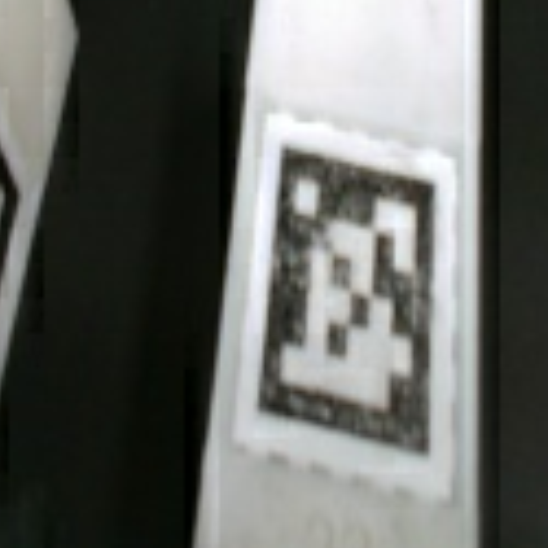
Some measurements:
Going straight from the leg near <361, 317> to the spot at pixel <409, 151> covers 0.014 m.
Between the spot at pixel <138, 28> and the leg near <361, 317>, the object deeper in the scene is the spot at pixel <138, 28>.
Out of the spot at pixel <41, 129> and the spot at pixel <282, 387>, closest to the camera is the spot at pixel <282, 387>.
Measured from the camera, the closer of the spot at pixel <409, 151> and the spot at pixel <497, 199> is the spot at pixel <409, 151>.
distance from the spot at pixel <528, 72> to the spot at pixel <138, 28> is roughly 0.071 m
